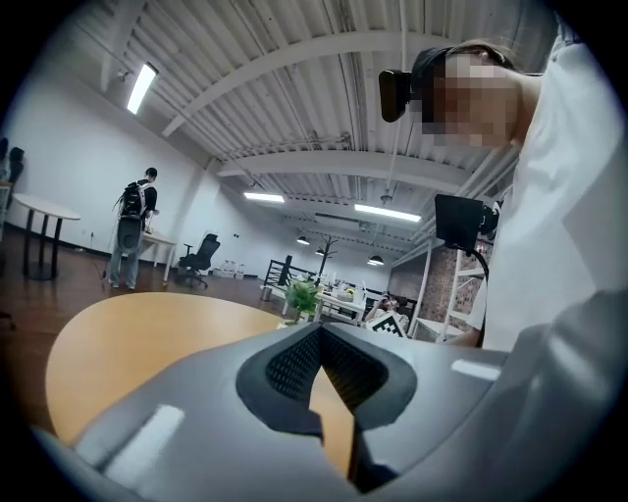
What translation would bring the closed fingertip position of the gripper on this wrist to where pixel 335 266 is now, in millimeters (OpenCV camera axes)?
(650, 552, 4966)

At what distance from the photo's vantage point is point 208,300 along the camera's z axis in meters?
0.78

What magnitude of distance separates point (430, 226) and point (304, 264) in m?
4.00

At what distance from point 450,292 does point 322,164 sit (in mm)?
3445

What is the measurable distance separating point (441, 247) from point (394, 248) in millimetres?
1658

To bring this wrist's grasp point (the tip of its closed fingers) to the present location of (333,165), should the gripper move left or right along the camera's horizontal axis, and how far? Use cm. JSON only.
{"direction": "right", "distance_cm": 26.5}

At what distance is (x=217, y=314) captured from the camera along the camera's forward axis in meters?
0.68

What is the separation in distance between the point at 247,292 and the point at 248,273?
2.07 metres

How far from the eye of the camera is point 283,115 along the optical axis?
1730mm

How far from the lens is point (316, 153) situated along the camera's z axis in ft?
7.61

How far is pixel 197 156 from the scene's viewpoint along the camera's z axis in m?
2.79

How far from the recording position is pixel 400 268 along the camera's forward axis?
4666 millimetres

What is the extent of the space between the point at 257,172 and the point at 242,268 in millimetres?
3422

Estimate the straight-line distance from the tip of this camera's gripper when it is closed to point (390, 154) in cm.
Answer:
260.1

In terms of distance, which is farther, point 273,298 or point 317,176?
point 273,298

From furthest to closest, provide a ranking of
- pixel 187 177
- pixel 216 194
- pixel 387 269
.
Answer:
pixel 387 269, pixel 216 194, pixel 187 177

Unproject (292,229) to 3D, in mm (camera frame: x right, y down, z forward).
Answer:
(-864, -706, 5399)

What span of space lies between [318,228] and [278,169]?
281.1 centimetres

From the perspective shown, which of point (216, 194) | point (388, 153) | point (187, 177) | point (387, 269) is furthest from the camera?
point (387, 269)

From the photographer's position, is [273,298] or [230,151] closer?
[230,151]

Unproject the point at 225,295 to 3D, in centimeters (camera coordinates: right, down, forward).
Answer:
(-198.3, 102.3, 284.3)

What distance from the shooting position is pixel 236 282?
161.57 inches

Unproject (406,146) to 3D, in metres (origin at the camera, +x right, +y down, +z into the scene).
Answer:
(1.330, -1.509, 1.711)

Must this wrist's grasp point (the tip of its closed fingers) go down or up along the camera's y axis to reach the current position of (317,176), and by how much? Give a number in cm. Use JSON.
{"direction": "up", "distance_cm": 169.5}

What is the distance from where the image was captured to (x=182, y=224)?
2.94 metres

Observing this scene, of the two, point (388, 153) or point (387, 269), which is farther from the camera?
point (387, 269)

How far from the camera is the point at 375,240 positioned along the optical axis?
4.74 m
